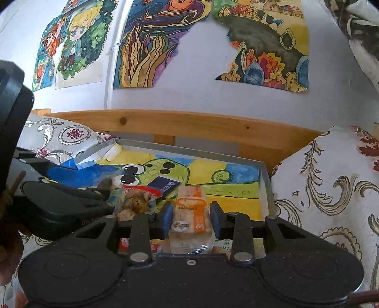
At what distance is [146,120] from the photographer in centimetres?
38.8

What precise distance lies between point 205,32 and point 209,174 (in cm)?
36.1

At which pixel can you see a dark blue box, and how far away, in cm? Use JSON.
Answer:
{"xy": [166, 183], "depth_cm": 29.7}

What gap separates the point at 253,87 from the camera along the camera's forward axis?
38.4 centimetres

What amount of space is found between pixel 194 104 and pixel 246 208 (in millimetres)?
283

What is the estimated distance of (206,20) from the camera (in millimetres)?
356

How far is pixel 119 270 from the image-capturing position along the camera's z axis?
4.6cm

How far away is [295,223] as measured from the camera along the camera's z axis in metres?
0.18

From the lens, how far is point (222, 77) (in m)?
0.39

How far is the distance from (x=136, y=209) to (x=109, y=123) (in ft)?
1.00

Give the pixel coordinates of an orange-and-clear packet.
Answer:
(190, 211)

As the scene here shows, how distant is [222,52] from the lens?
1.233ft

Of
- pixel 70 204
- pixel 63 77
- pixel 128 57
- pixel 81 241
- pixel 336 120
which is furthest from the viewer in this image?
pixel 63 77

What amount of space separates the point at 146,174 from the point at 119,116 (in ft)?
0.58

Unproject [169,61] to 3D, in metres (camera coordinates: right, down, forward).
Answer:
(-0.058, -0.264, 0.405)

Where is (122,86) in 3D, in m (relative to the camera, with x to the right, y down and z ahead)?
(-0.196, -0.215, 0.444)

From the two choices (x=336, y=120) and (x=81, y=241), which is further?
(x=336, y=120)

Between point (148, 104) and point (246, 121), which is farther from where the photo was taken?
point (148, 104)

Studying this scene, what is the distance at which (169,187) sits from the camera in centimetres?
28.8
